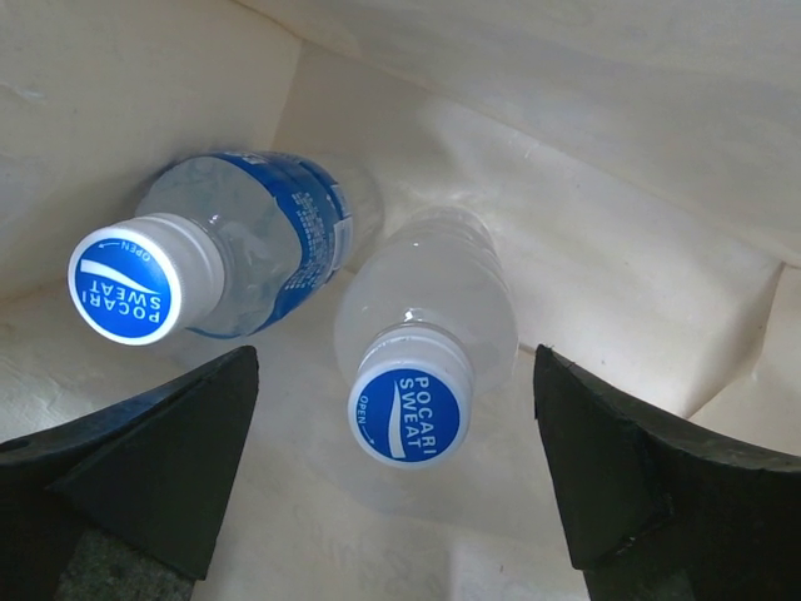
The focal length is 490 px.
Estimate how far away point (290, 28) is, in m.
0.248
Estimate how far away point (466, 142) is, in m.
0.293
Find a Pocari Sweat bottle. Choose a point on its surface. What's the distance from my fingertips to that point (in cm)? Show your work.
Where the fingertips would meet: at (392, 358), depth ≈ 14.9 cm
Pocari Sweat bottle: at (234, 234), depth ≈ 14.2 cm
Forward = object depth - fingertip depth = 14.2 - 14.9 = -0.7 cm
Right of the fingertips ≈ -4.6 cm
Down from the fingertips ≈ -3.7 cm
Distance = sqrt(forward^2 + right^2 + down^2) = sqrt((-0.7)^2 + (-4.6)^2 + (-3.7)^2) = 5.9 cm
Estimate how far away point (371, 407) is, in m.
0.116
